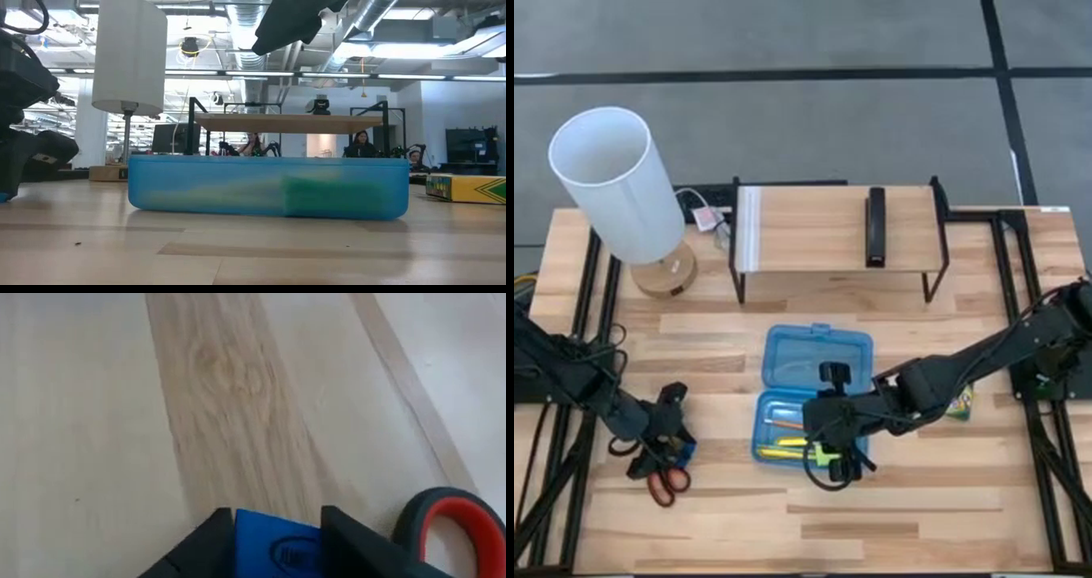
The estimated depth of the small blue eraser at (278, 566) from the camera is 11 cm.
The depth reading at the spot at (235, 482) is 12 cm.
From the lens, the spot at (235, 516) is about 12 cm away.
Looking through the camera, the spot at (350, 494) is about 13 cm away.
